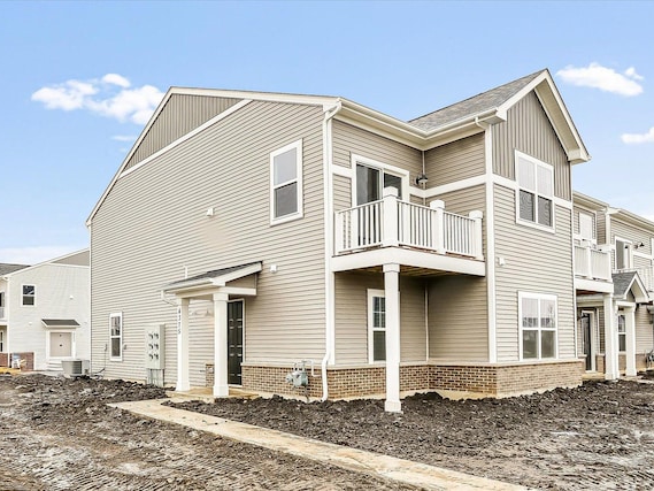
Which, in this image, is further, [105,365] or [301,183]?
[105,365]

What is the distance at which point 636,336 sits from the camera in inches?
964

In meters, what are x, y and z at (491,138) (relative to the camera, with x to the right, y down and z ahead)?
(3.74, -2.43, 14.38)

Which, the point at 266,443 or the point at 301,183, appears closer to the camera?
the point at 266,443

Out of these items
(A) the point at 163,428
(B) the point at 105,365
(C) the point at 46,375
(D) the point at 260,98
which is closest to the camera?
(A) the point at 163,428

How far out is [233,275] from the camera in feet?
47.1

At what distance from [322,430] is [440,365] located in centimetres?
526

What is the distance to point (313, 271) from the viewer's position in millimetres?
13419

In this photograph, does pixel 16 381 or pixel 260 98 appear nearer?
pixel 260 98

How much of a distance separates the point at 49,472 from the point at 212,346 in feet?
27.8

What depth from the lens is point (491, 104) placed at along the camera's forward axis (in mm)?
15073

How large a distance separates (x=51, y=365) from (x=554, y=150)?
33.0 meters

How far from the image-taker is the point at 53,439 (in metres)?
10.3

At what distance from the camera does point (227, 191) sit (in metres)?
16.6

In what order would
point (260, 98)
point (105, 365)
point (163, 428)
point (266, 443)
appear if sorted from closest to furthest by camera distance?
point (266, 443)
point (163, 428)
point (260, 98)
point (105, 365)

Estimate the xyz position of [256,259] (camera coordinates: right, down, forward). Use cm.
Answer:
(-167, 33, 1516)

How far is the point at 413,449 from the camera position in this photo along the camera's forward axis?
341 inches

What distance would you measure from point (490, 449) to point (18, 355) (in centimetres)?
3610

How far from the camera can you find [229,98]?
16.7m

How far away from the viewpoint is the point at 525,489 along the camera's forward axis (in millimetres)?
6469

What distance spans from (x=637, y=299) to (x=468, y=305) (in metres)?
10.7

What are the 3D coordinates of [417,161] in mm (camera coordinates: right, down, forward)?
(2222, -2053, 15479)

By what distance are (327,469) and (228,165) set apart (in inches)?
417
